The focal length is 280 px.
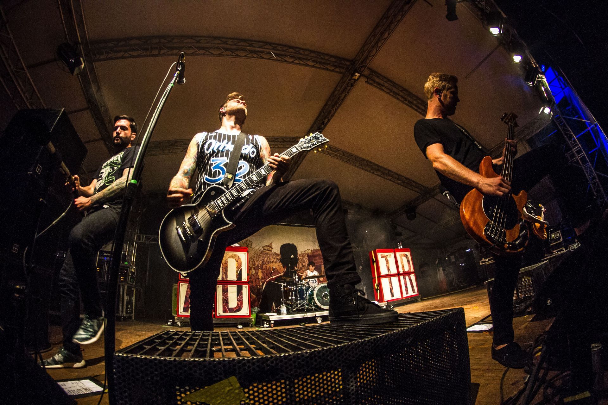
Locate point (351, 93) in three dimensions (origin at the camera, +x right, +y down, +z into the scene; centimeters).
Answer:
(148, -338, 880)

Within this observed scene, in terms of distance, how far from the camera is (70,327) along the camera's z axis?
7.05 feet

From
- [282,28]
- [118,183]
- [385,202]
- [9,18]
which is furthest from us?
[385,202]

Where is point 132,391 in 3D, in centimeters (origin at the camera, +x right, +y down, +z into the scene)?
(-46, 50, 76)

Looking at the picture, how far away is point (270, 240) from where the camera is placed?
13.2 m

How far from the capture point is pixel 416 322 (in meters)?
1.17

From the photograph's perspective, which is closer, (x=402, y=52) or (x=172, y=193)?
(x=172, y=193)

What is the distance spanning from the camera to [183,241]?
2.04 metres

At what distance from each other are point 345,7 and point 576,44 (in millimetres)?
4527

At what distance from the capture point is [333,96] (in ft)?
29.1

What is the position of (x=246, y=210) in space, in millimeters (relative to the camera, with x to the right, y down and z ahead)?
(-413, 55, 2025)

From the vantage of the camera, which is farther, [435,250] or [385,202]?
[435,250]

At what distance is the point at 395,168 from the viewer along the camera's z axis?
11.8m

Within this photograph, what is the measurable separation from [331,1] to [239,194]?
20.2 ft

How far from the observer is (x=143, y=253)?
11.2m

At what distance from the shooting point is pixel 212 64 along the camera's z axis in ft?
24.1

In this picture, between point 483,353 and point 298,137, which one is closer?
point 483,353

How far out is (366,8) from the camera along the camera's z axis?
259 inches

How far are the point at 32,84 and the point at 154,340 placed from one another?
6.91m

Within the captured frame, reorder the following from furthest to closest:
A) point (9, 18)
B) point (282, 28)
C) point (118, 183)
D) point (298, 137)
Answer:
point (298, 137)
point (282, 28)
point (9, 18)
point (118, 183)

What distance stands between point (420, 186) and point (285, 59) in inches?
319

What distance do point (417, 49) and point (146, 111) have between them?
7559mm

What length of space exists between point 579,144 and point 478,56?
120 inches
